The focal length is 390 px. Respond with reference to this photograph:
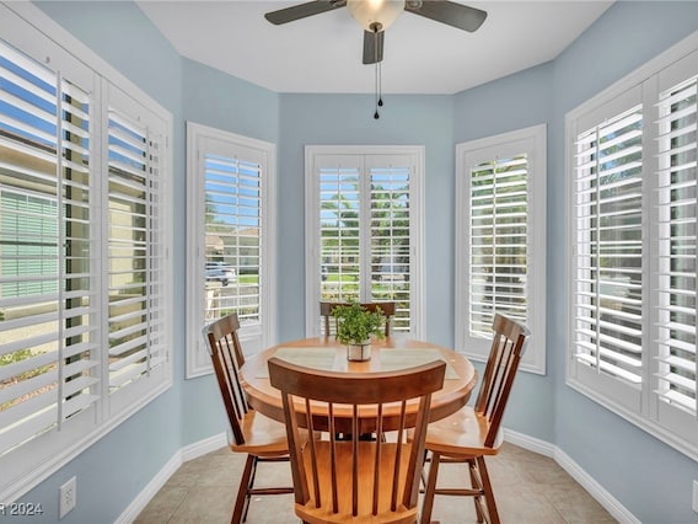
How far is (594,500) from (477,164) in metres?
2.47

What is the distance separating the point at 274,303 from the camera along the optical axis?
3.37m

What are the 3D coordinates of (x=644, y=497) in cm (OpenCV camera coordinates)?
(148, 117, 187)

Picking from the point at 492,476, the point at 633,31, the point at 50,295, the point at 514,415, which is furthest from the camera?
the point at 514,415

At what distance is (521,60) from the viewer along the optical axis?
2.80 meters

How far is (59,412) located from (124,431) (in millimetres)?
568

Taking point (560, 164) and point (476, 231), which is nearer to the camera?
point (560, 164)

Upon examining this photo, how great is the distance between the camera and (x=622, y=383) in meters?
2.03

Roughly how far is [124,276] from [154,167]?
0.74 meters

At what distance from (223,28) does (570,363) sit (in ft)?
10.3

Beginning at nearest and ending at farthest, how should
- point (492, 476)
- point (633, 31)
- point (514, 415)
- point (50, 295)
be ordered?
point (50, 295) < point (633, 31) < point (492, 476) < point (514, 415)

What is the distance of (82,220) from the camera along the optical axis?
181 cm

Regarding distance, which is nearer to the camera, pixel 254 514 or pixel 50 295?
pixel 50 295

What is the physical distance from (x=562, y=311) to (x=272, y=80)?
9.39ft

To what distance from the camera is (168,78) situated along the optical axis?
2689mm

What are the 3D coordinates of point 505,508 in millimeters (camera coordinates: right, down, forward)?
(901, 1413, 2184)

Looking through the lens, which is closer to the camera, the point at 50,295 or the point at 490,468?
the point at 50,295

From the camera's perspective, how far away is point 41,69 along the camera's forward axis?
5.19 ft

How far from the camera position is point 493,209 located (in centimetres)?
310

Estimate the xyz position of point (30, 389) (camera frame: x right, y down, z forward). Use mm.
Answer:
(-1175, 470, 1488)

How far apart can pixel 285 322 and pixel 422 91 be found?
2.33 m

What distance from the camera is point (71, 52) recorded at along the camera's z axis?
176cm

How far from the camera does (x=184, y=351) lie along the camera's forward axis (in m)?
2.88
